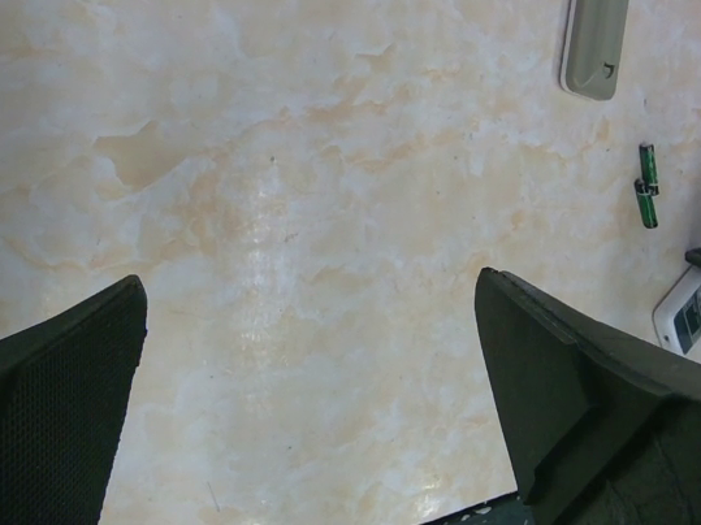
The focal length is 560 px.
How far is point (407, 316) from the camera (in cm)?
35.7
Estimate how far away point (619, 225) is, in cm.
45.5
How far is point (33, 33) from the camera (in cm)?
24.1
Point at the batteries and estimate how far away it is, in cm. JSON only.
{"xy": [648, 161], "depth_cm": 45.6}
